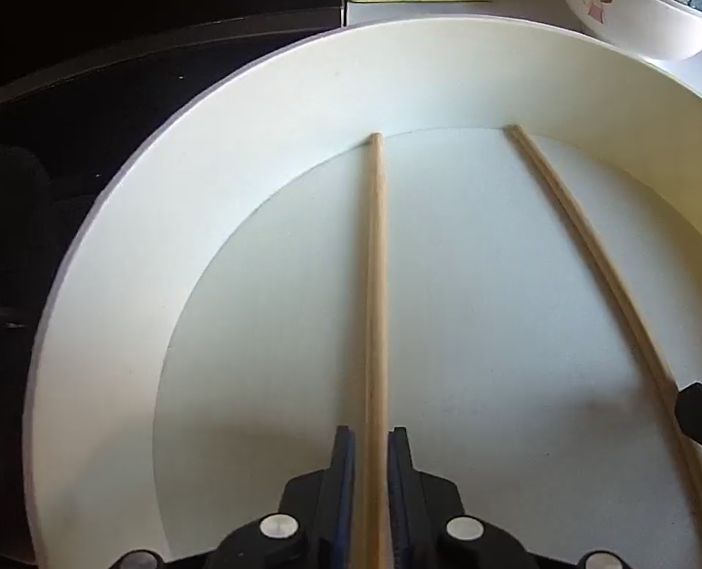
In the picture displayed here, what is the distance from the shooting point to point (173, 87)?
267 mm

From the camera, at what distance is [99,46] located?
28.8cm

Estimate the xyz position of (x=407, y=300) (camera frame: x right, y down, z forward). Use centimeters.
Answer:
(2.0, 0.6, 16.0)

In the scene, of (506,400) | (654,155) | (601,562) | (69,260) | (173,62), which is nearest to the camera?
(601,562)

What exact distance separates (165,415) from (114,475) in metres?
0.033

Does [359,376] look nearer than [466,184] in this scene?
Yes

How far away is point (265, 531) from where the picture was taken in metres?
0.073

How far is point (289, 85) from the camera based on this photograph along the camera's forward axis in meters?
0.153

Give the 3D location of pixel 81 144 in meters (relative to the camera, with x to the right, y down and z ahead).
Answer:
(-0.176, -0.095, 0.249)

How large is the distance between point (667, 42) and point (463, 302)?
10.34 inches

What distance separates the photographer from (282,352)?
153 mm

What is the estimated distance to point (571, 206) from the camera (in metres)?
0.175

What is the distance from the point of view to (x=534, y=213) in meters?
0.175

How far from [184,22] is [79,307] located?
0.900 feet

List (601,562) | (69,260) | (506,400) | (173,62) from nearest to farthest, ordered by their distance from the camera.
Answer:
(601,562), (69,260), (506,400), (173,62)

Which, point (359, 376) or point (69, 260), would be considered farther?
point (359, 376)

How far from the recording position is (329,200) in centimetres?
18.0

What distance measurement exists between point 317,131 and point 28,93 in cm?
31.3

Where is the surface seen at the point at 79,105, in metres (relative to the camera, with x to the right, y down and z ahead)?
(-0.200, -0.136, 0.272)

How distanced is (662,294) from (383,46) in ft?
0.497

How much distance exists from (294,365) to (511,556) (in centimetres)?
10.0

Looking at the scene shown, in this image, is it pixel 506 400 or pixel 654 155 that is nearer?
pixel 506 400

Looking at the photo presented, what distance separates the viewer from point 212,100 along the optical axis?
0.136m
